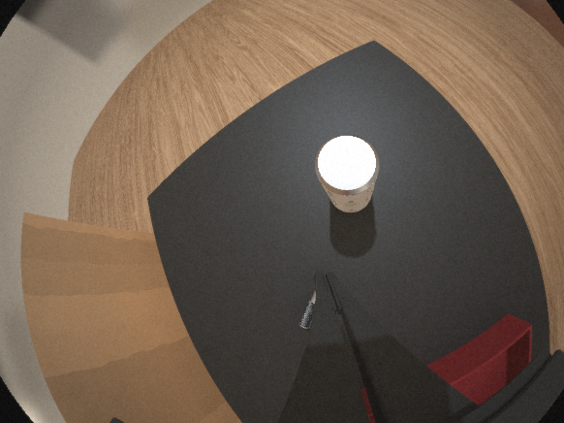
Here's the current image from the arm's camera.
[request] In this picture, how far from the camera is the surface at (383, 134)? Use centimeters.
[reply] 29.7 centimeters.
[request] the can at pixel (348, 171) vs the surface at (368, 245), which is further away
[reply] The surface at (368, 245).
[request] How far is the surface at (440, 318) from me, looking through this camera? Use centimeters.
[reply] 22.1 centimeters.
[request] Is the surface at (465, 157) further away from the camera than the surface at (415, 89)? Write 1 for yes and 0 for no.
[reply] 0
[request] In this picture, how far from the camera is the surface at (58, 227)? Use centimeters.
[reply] 32.3 centimeters.
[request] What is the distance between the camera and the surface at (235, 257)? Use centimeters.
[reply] 35.5 centimeters.
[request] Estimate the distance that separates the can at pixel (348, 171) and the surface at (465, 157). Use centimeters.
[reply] 25.2 centimeters.
